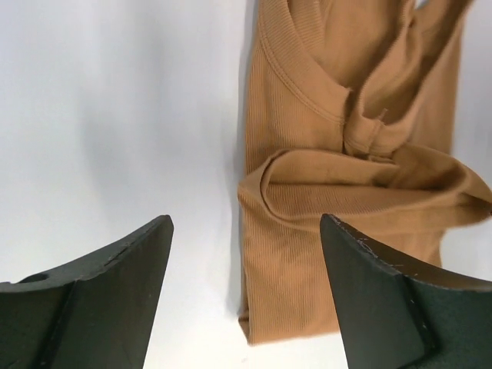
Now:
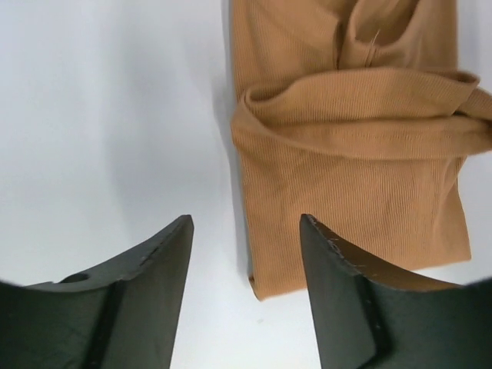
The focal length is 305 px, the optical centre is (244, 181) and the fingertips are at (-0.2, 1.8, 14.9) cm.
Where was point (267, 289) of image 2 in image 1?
[260, 335]
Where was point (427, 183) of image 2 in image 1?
[414, 247]
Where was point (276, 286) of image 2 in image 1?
[269, 333]
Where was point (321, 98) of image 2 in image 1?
[328, 164]
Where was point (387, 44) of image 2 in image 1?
[392, 122]
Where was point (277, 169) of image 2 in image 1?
[279, 227]
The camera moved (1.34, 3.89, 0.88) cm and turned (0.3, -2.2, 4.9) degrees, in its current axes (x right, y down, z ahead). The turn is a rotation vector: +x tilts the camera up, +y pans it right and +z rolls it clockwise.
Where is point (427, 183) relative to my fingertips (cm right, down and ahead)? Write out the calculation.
In image 1: (414, 247)
Lens distortion: small
Without the rotation = (414, 247) rotated by (-0.3, 2.2, -4.9) degrees = (435, 235)
Disparity in y = 235 - 183 = 52 px
Pixels from centre = 235 - 181 = 54 px
Depth = (focal length × move down - pixels from centre × move ahead) / disparity = (305 × 3.89 - 54 × 0.88) / 52 = (1186.45 - 47.52) / 52 = 1138.93 / 52 = 21.9 cm
Right of the camera ≈ 13.3 cm
Down from the camera ≈ 0.2 cm
Offset = (right, down, depth) - fingertips = (13.3, 0.2, 21.9) - (-0.2, 1.8, 14.9) = (13.5, -1.6, 7.0) cm
If I closed now, would that point be between the fingertips? no
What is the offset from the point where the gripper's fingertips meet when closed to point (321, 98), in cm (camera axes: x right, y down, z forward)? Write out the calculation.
In image 1: (328, 164)
Lens distortion: small
Without the rotation = (328, 164) rotated by (-0.3, 2.2, -4.9) degrees = (339, 158)
Disparity in y = 158 - 98 = 60 px
Pixels from centre = 158 - 181 = -23 px
Depth = (focal length × move down - pixels from centre × move ahead) / disparity = (305 × 3.89 - (-23) × 0.88) / 60 = (1186.45 - (-20.24)) / 60 = 1206.69 / 60 = 20.1 cm
Right of the camera = (x - centre x) × depth / focal length = (321 - 244) × 20.1 / 305 = 5.1 cm
Down from the camera = (y - centre y) × depth / focal length = (98 - 181) × 20.1 / 305 = -5.5 cm
Offset = (right, down, depth) - fingertips = (5.1, -5.5, 20.1) - (-0.2, 1.8, 14.9) = (5.3, -7.3, 5.2) cm
If I closed now, would that point be between the fingertips? no
